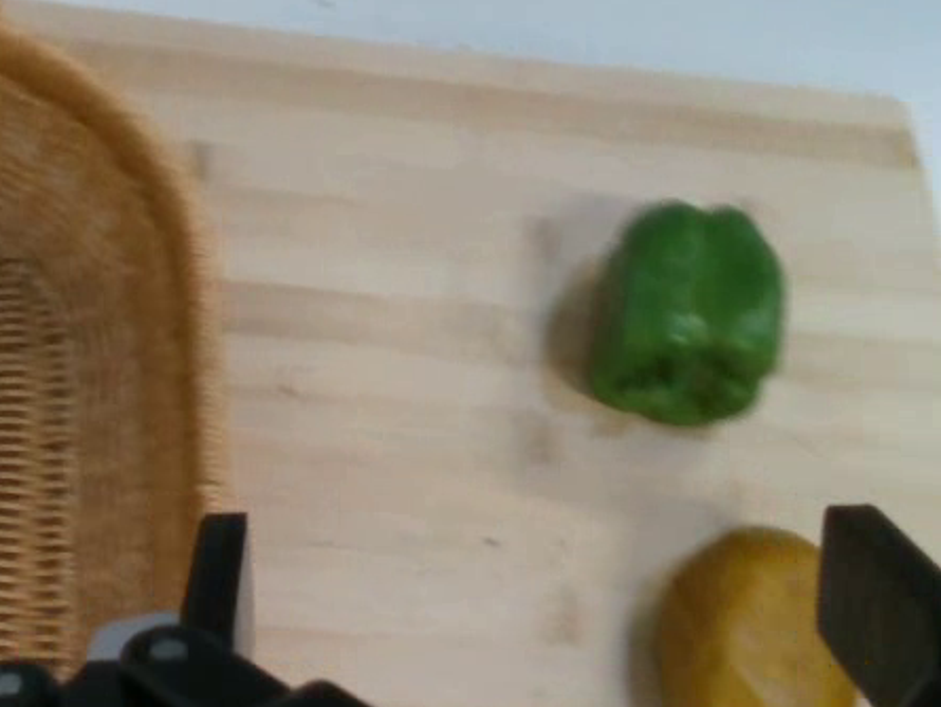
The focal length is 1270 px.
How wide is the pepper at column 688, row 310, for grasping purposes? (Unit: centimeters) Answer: 6.7
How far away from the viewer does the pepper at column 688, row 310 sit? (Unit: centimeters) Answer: 47.7
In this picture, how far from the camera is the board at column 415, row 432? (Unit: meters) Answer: 0.507
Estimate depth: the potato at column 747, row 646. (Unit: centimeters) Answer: 42.8
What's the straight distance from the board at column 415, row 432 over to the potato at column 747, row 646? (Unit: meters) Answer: 0.144
